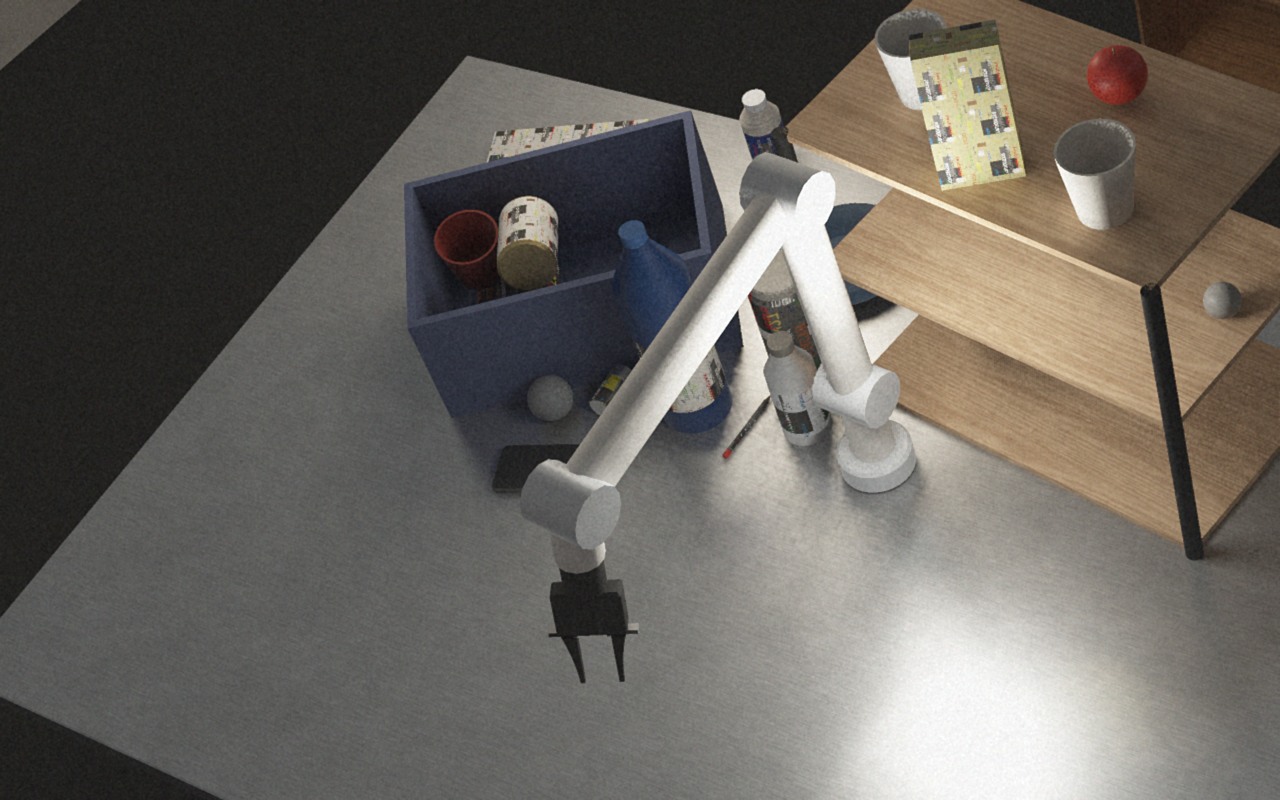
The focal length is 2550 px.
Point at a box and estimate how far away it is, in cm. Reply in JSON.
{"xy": [967, 104], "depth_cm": 254.8}
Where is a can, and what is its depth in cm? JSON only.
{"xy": [527, 243], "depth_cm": 309.8}
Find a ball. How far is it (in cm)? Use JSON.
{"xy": [550, 398], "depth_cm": 312.0}
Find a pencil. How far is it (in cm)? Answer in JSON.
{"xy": [745, 428], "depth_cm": 306.1}
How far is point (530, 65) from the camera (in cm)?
497.5
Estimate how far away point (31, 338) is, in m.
4.834
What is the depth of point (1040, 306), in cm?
278.0
